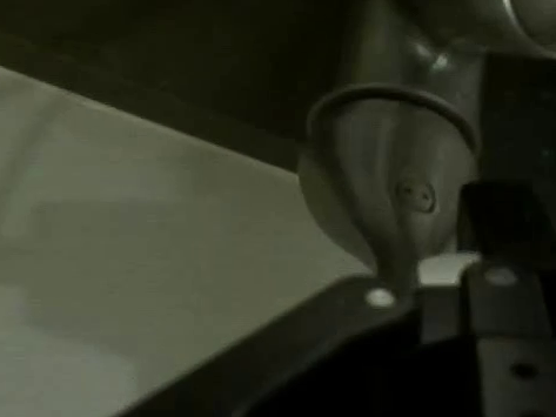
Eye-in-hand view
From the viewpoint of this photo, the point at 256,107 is 13 inches away.
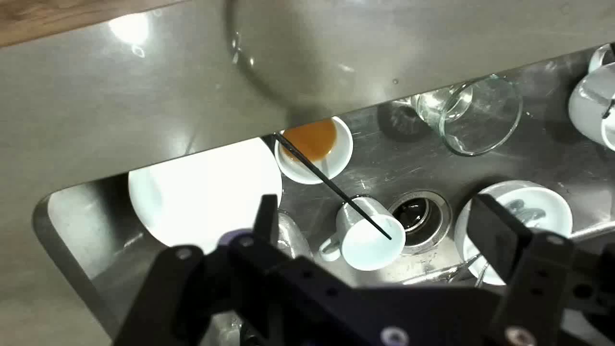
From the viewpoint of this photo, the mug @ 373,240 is 20 inches away.
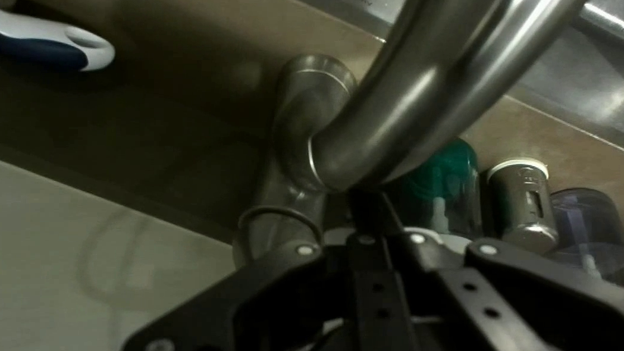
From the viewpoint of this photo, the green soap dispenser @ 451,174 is 14 inches away.
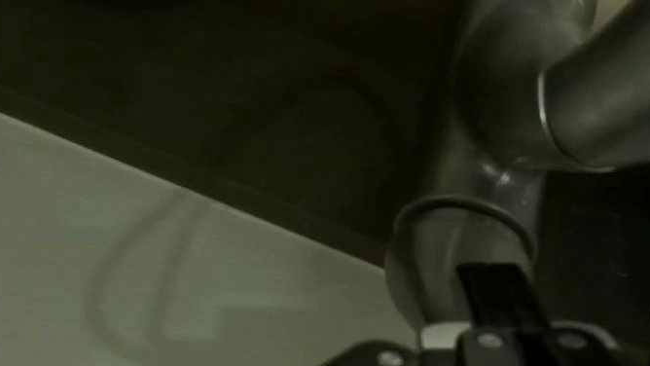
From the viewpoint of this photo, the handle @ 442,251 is 9 inches away.
